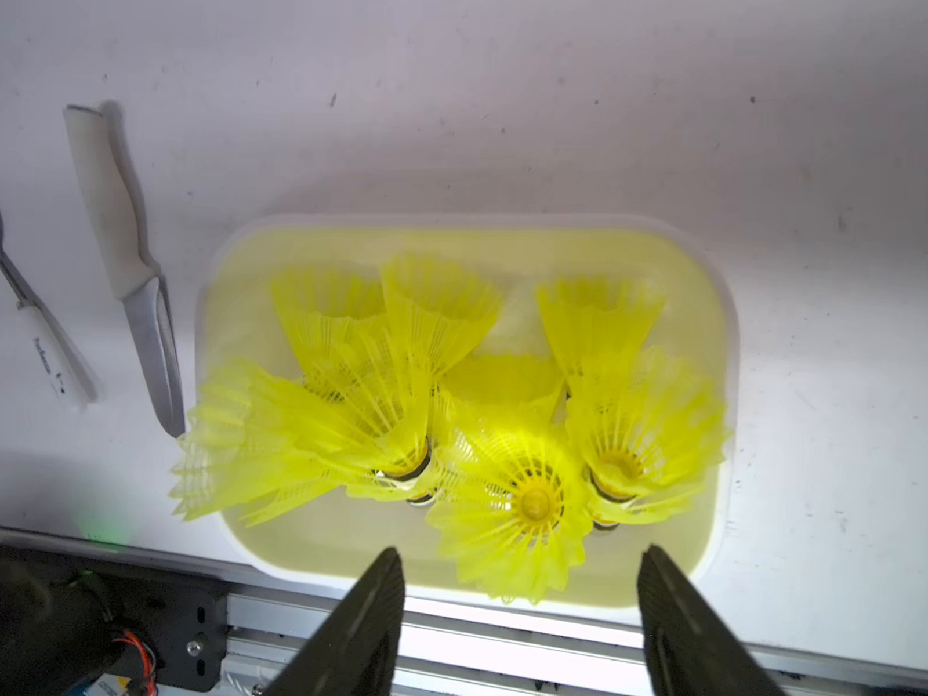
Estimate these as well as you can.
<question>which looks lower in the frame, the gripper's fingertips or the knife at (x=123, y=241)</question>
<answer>the gripper's fingertips</answer>
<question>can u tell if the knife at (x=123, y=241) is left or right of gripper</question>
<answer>left</answer>
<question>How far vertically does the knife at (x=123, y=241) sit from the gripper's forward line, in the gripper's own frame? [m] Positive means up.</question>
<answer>0.033</answer>
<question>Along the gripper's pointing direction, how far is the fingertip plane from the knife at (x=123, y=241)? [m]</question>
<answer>0.183</answer>
